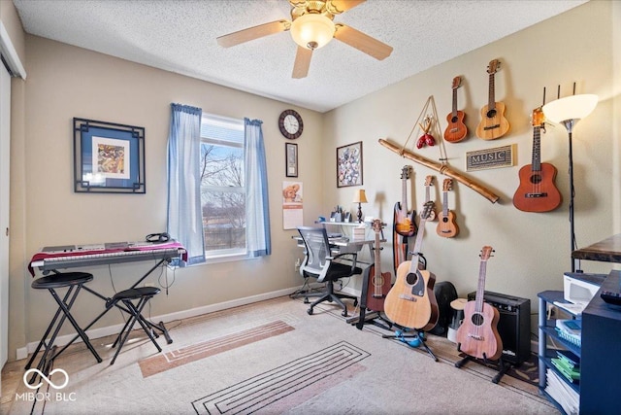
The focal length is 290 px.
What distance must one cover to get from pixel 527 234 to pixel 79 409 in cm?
341

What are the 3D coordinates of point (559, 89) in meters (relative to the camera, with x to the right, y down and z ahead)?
(1.94, -0.92, 2.25)

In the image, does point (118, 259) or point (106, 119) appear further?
point (106, 119)

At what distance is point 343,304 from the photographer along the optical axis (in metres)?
3.27

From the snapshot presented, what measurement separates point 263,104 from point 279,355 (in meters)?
3.01

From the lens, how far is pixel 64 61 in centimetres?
257

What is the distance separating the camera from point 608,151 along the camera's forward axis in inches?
80.7

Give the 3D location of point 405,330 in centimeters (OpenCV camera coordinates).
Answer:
(89, 116, 271)

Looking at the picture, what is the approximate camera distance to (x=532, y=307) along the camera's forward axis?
7.82 ft

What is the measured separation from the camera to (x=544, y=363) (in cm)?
180

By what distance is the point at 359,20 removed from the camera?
2287 mm

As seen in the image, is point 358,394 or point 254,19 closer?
point 358,394

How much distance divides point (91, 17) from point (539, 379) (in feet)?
13.3

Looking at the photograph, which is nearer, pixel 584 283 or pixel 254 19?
pixel 584 283

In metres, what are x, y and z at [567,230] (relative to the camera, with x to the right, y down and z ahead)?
(1.97, 0.18, 2.21)

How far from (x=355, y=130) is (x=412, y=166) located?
1.07m

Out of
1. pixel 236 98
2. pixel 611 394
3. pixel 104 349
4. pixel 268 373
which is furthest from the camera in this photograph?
pixel 236 98

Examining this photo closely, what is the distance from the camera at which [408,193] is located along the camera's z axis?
3303 mm

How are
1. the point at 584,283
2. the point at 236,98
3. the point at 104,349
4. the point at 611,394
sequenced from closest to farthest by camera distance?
the point at 611,394 < the point at 584,283 < the point at 104,349 < the point at 236,98

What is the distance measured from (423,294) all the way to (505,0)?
2296mm

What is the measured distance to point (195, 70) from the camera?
3088 mm

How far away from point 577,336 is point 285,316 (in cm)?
243

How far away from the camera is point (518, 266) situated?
2453 millimetres
